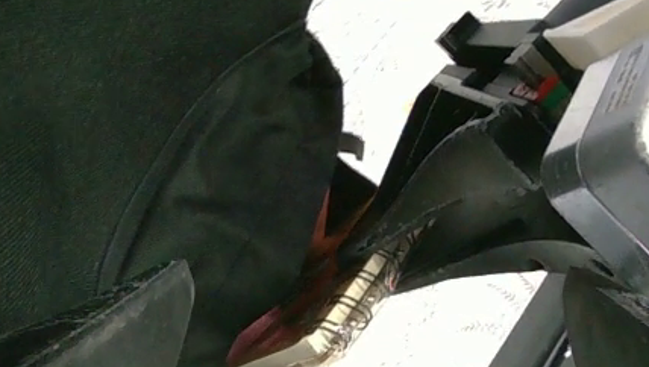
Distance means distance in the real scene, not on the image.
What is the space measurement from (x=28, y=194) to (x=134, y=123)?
0.044 m

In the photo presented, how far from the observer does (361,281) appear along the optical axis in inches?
9.25

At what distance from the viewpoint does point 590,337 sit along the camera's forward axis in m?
0.125

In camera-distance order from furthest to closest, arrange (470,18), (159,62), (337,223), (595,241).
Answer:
(337,223)
(470,18)
(159,62)
(595,241)

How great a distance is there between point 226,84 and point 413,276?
0.333 feet

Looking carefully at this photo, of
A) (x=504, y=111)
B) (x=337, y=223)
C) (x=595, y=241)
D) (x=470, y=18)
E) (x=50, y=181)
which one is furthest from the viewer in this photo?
(x=337, y=223)

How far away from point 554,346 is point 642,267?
36.4 centimetres

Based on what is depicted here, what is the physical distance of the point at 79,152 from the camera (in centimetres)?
19.0

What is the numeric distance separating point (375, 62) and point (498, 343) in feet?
0.730

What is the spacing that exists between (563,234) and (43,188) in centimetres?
14.3

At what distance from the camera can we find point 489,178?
6.79 inches

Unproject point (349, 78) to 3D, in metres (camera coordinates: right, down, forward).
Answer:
(0.019, -0.077, 0.482)

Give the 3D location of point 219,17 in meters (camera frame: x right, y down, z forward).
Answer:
(-0.035, -0.056, 0.224)

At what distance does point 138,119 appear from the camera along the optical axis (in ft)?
0.689

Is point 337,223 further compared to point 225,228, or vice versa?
point 337,223

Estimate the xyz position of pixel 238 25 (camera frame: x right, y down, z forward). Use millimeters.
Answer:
(-30, -56, 237)

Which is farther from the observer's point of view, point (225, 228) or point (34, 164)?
point (225, 228)

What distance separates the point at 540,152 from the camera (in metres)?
0.156

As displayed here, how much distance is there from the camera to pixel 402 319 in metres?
0.427

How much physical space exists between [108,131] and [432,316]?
0.291 m

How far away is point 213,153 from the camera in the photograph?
0.814ft

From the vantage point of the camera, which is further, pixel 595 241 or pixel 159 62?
pixel 159 62

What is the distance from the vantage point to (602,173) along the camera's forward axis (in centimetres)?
10.3
